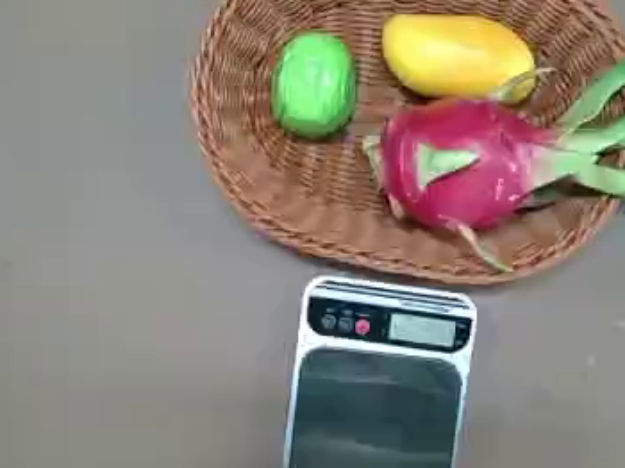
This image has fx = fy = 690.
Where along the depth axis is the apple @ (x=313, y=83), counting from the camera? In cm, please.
around 51.0 centimetres
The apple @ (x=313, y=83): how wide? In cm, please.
around 6.4 centimetres
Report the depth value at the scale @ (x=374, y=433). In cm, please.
around 59.3 centimetres
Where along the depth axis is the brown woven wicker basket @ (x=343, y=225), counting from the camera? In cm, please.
around 56.7 centimetres
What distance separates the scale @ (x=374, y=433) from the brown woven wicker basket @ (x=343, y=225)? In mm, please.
around 178 millimetres
